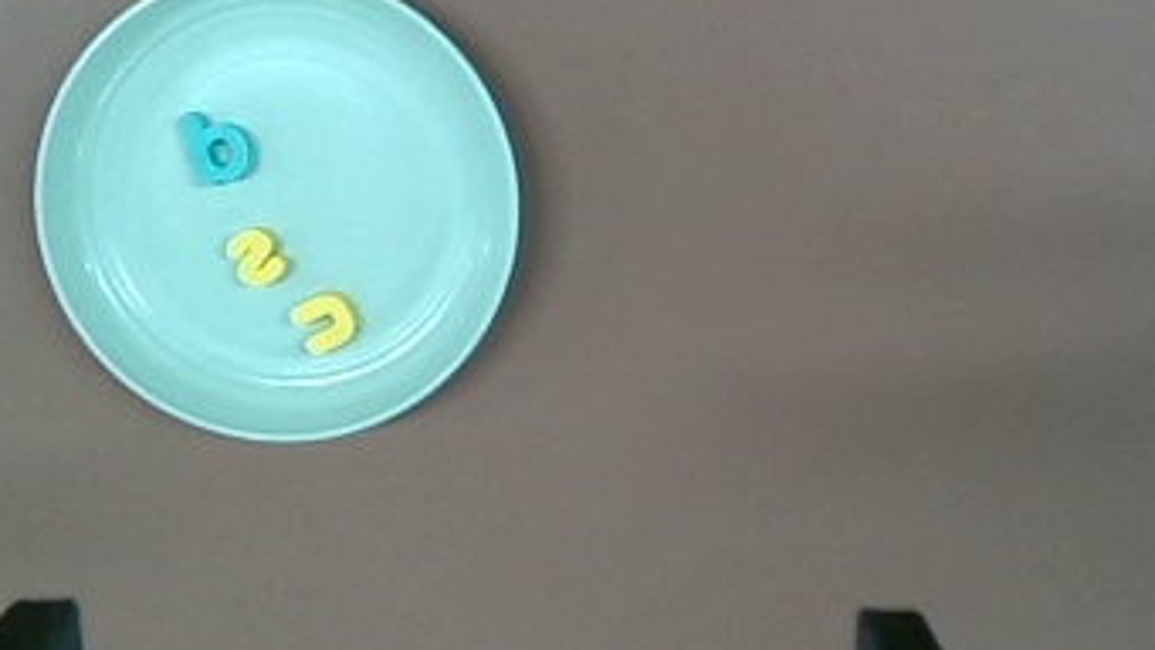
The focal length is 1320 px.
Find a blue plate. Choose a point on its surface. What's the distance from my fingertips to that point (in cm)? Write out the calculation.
Where the fingertips would meet: pixel (481, 638), depth ≈ 16.4 cm
Blue plate: pixel (350, 140), depth ≈ 55.1 cm
Forward = object depth - fingertip depth = 55.1 - 16.4 = 38.7 cm
Right of the fingertips ≈ -8.0 cm
Down from the fingertips ≈ -6.8 cm
Straight-line distance = √(forward² + right² + down²) = √(38.7² + (-8.0)² + (-6.8)²) = 40.1 cm
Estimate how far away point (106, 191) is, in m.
0.549
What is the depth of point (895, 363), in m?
0.572
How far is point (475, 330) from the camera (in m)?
0.547
